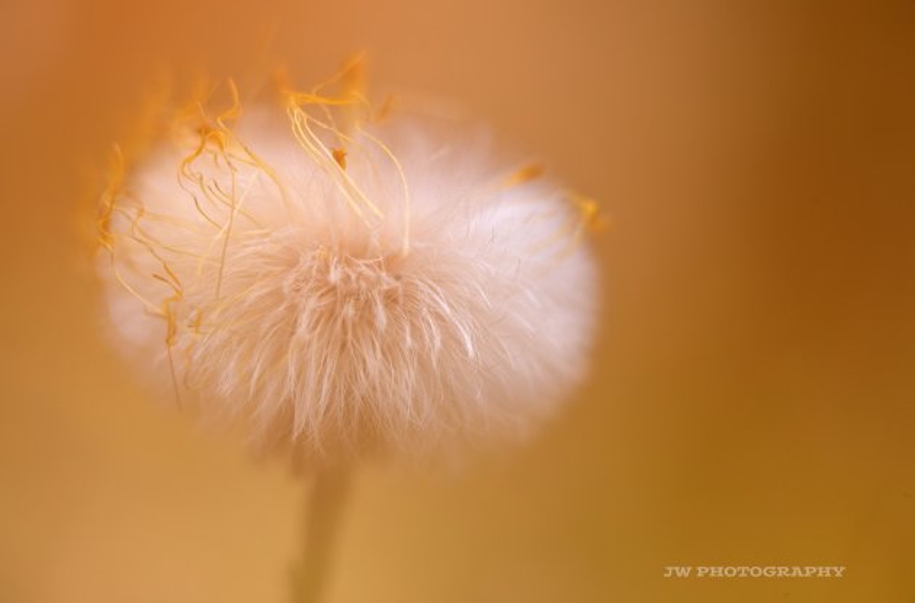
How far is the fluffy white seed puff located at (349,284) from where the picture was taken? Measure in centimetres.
6.3 cm
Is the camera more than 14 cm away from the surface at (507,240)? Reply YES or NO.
NO
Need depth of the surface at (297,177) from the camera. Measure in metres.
0.066 m
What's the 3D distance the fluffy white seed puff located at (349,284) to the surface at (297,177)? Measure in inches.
0.4 in
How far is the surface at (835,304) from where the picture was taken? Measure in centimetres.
9.2 cm
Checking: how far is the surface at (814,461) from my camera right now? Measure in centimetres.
8.9 cm
